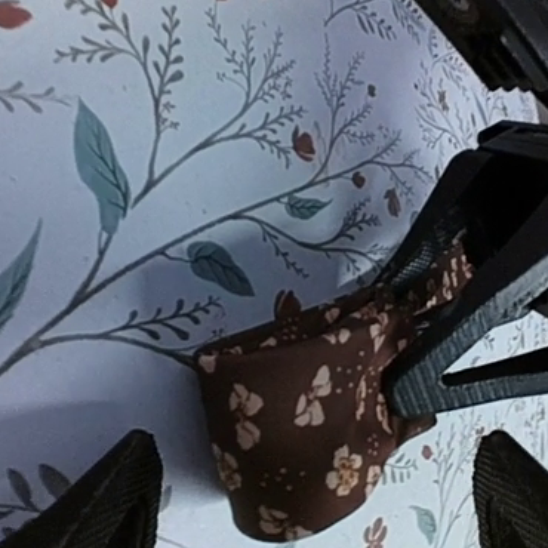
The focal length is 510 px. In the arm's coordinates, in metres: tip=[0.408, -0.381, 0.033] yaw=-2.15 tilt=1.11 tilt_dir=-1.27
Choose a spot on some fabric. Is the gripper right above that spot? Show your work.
Fabric: at (305, 431)
Going straight down, the gripper lands at: (316, 458)
Error right in the picture ≈ -0.003 m
Error up in the picture ≈ 0.006 m
Picture right, in the arm's axes = (cos(yaw), sin(yaw)) = (cos(-2.15), sin(-2.15)) = (-0.547, -0.837)
Picture up, in the arm's axes = (-sin(yaw), cos(yaw)) = (0.837, -0.547)
Move = error right · picture right + error up · picture up = -0.003 · (-0.547, -0.837) + 0.006 · (0.837, -0.547) = (0.007, -0.001) m
New position = tip + move = (0.408, -0.381) + (0.007, -0.001) = (0.415, -0.382) m
Distance to move = √(0.007² + (-0.001)²) = 0.007 m
Lined up (within 0.02 m)? 0.007 < 0.02, so yes
